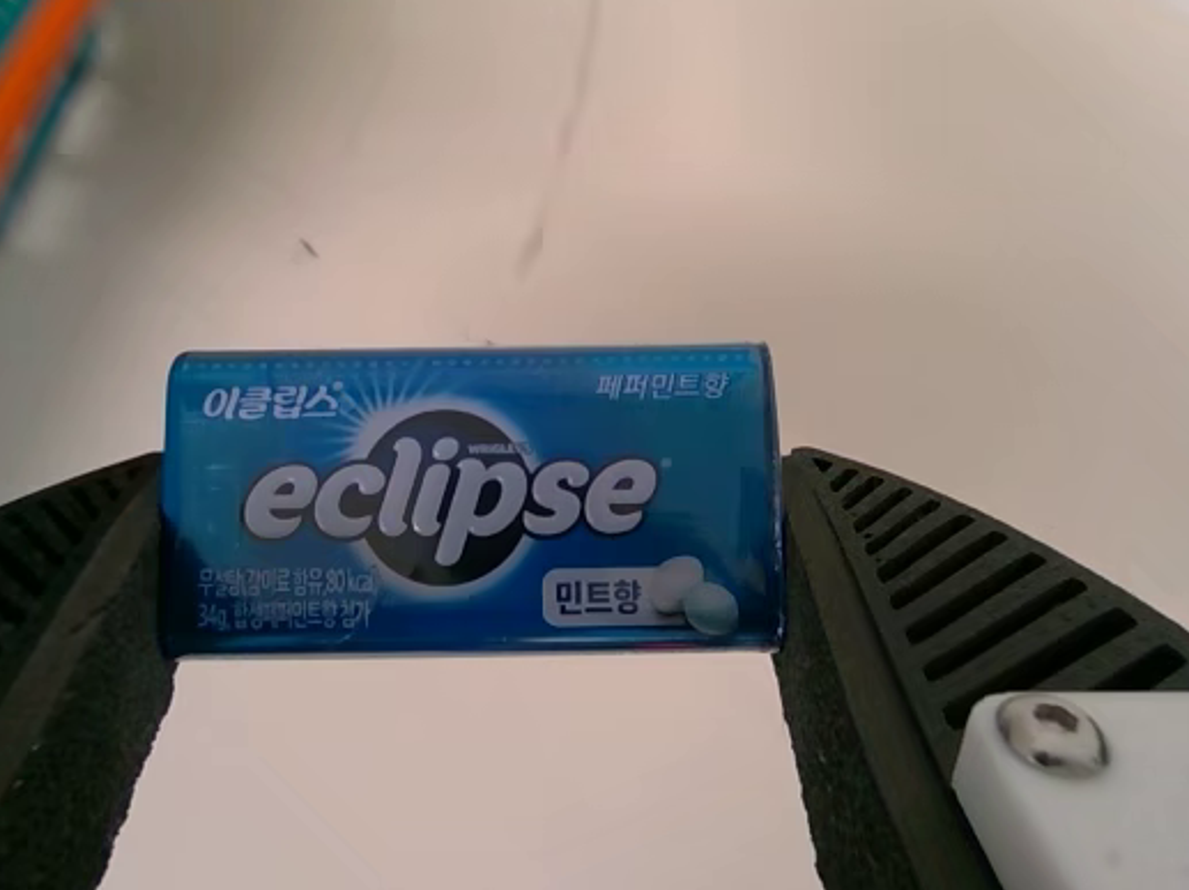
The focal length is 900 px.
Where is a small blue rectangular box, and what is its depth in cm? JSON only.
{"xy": [382, 502], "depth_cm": 10.5}
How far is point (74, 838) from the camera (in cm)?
8.0
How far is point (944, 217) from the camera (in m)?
0.289
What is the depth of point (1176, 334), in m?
0.310
